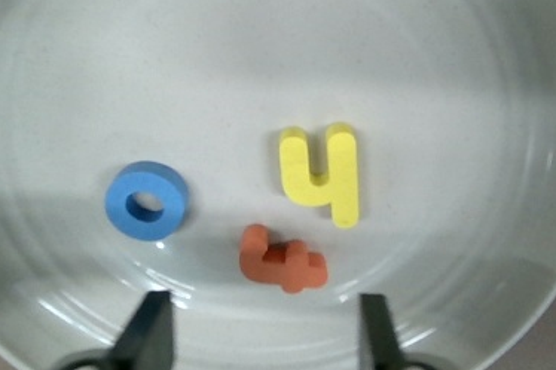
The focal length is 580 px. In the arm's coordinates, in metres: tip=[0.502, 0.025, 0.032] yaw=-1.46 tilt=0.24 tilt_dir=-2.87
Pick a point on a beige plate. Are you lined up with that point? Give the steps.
Beige plate: pixel (23, 9)
Spot straight below the gripper: (269, 270)
Error right in the image ≈ -0.065 m
Error up in the image ≈ 0.086 m
Image right, in the arm's axes = (cos(yaw), sin(yaw)) = (cos(-1.46), sin(-1.46)) = (0.111, -0.994)
Image up, in the arm's axes = (-sin(yaw), cos(yaw)) = (0.994, 0.111)
Move = error right × image right + error up × image up = -0.065 × (0.111, -0.994) + 0.086 × (0.994, 0.111) = (0.078, 0.074) m
New position = tip + move = (0.502, 0.025) + (0.078, 0.074) = (0.580, 0.099) m
Distance to move = √(0.078² + 0.074²) = 0.108 m
Lined up (within 0.02 m)? 0.108 ≥ 0.02, so no
